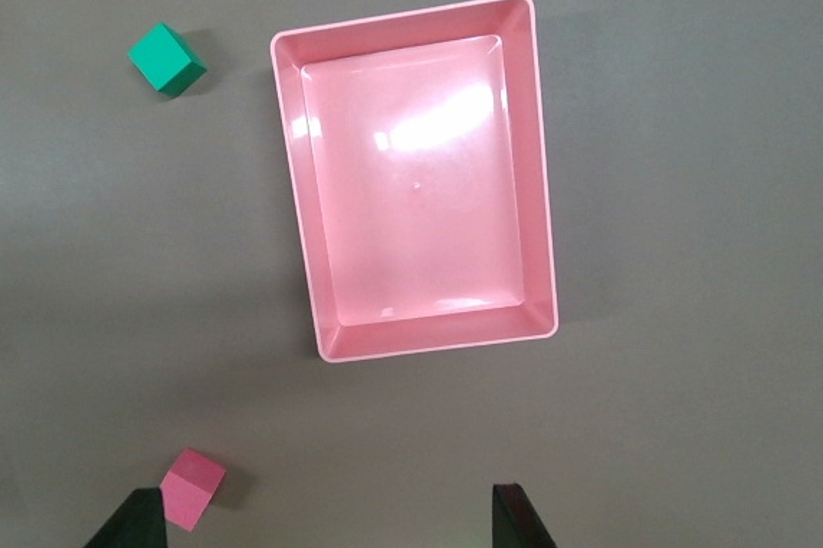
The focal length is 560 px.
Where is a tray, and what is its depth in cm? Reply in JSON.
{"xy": [543, 173], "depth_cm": 52.6}
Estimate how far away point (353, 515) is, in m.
0.716
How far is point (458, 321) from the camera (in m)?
0.628
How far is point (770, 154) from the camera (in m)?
0.598
